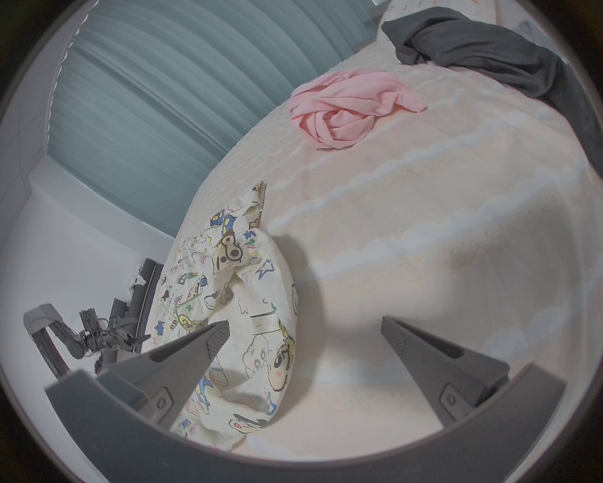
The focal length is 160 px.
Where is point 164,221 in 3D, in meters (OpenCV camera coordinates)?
(-1.846, -0.265, 1.780)

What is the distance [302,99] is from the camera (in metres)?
0.219

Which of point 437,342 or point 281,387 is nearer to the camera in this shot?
point 437,342

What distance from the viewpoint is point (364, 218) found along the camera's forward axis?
0.416 ft

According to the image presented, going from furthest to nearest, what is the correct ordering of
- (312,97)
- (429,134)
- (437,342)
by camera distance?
(312,97) → (429,134) → (437,342)

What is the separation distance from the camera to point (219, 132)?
1.101 meters

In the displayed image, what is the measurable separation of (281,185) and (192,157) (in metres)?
1.539

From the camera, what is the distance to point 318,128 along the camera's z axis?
0.578ft

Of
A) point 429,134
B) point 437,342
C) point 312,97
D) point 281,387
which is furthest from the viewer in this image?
point 312,97

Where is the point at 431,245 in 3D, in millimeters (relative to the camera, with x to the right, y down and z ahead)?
(82, 2, 86)

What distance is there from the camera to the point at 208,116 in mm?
972

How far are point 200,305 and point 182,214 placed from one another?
6.992 feet

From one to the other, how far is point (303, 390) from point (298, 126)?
10.55 inches

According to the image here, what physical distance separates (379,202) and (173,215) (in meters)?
2.351

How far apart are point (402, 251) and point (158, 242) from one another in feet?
8.950

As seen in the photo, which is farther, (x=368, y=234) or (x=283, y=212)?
(x=283, y=212)

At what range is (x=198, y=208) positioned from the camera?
71.8 cm

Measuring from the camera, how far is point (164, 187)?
4.574 ft

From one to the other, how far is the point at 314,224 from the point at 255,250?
0.205ft

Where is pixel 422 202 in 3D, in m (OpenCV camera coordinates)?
(0.088, -0.029, 0.100)

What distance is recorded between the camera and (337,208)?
0.491ft

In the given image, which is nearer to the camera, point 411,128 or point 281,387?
point 281,387

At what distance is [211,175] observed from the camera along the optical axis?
3.467 feet
